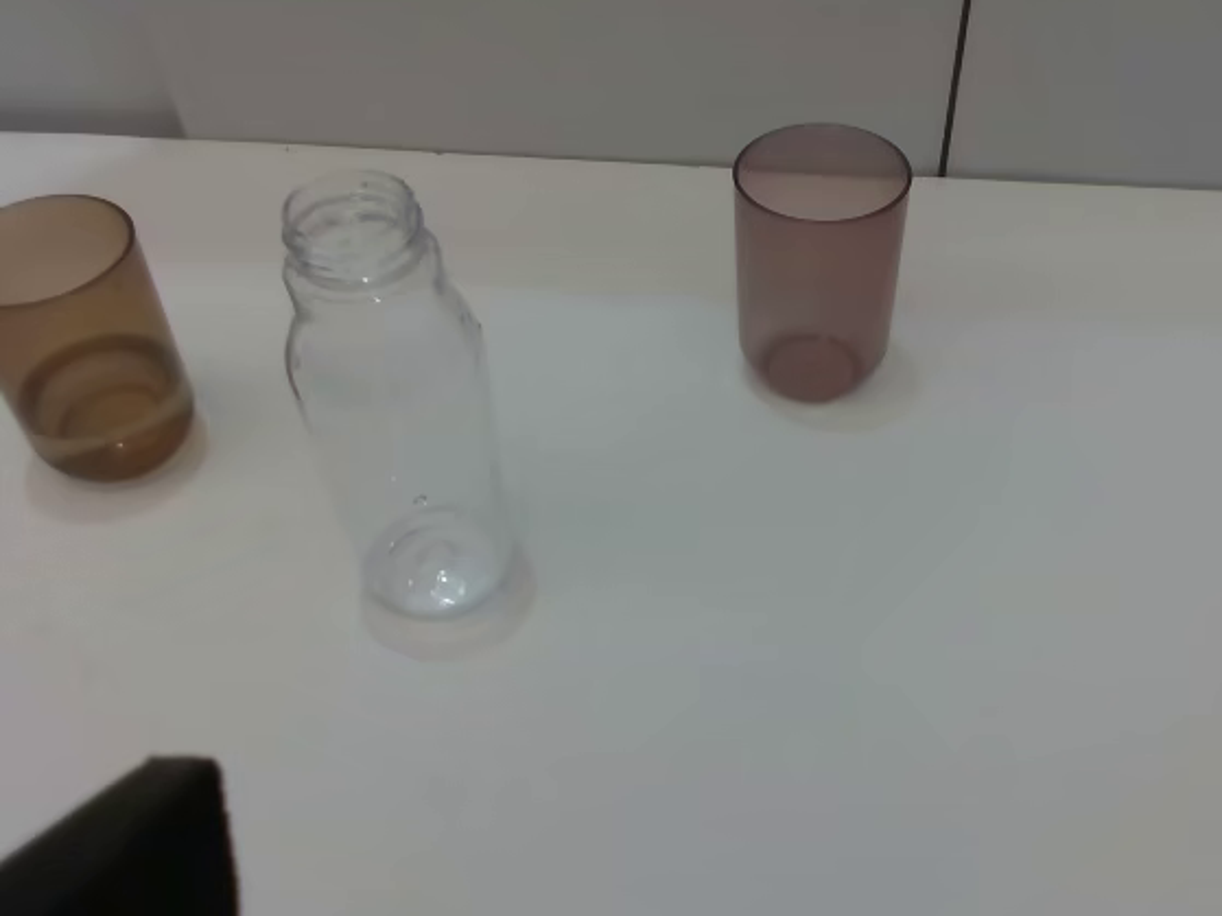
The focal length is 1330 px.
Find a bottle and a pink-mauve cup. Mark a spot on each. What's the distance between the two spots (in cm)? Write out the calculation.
Bottle: pixel (405, 405), depth ≈ 40.7 cm
Pink-mauve cup: pixel (820, 263), depth ≈ 50.0 cm
Offset in the image plane ≈ 14.7 cm
Depth offset = 50.0 - 40.7 = 9.3 cm
Straight-line distance = sqrt(offset in the image plane^2 + depth offset^2) = sqrt(14.7^2 + 9.3^2) = 17.4 cm
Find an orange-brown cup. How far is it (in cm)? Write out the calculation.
Pixel: (86, 339)
Edges: (27, 199), (128, 479)
Span in the image = sqrt((128 - 27)^2 + (479 - 199)^2) = 298 px
Real span ≈ 10.9 cm
Depth = focal length * real span / span in the image = 1330 * 10.9 / 298 = 48.6 cm
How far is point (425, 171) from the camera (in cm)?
68.5
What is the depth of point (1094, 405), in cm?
55.6
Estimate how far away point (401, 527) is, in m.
0.448
